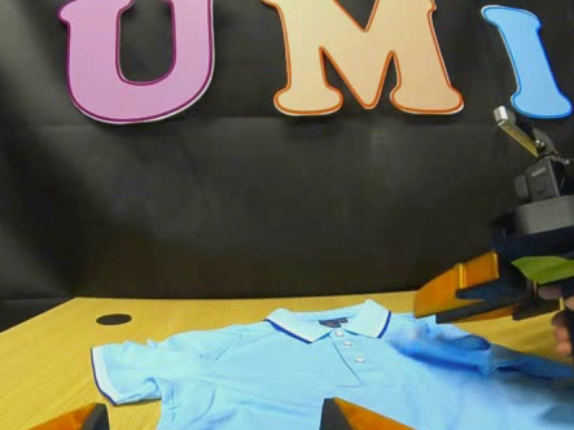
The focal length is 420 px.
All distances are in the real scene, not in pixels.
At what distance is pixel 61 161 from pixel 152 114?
18.8 cm

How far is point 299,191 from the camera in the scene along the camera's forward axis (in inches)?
25.92

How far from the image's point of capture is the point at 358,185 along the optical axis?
0.659 metres

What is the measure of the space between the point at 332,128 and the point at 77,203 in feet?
1.486

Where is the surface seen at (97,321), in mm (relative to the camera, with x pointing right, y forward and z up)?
(-272, 539, -177)

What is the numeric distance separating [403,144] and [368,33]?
0.743ft

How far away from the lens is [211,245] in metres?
0.665

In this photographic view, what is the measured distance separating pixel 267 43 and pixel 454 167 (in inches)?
15.23

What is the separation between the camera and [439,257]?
0.676 meters

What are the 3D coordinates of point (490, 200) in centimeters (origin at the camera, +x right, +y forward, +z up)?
(36.1, 66.9, 3.3)

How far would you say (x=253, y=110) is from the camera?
0.644 metres

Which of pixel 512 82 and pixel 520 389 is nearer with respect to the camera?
pixel 520 389

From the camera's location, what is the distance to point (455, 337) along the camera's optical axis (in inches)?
15.46

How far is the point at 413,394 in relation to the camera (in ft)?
0.958

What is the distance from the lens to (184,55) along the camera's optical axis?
2.066ft

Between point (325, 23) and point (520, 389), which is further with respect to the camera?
point (325, 23)

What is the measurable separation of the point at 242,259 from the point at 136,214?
0.647 feet

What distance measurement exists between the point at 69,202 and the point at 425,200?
60.6 centimetres

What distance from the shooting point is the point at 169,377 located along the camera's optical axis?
1.098 feet

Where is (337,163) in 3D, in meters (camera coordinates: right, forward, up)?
(0.082, 0.655, 0.092)

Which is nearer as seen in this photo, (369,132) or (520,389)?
(520,389)
